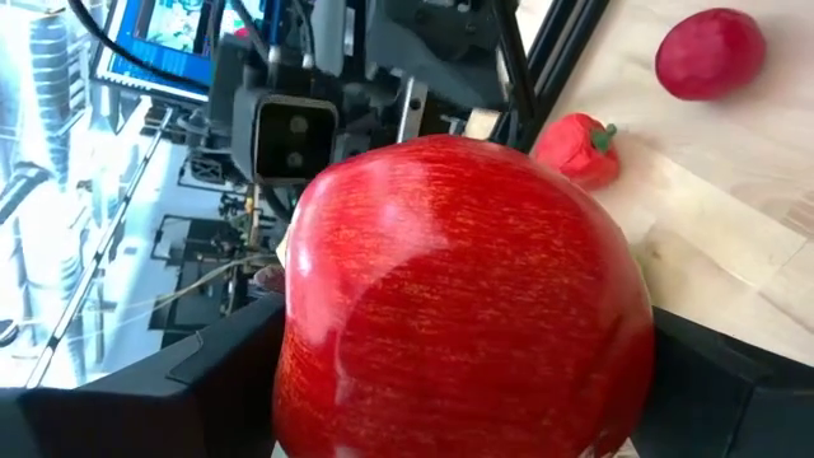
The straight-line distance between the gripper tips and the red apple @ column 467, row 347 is 47 millimeters.
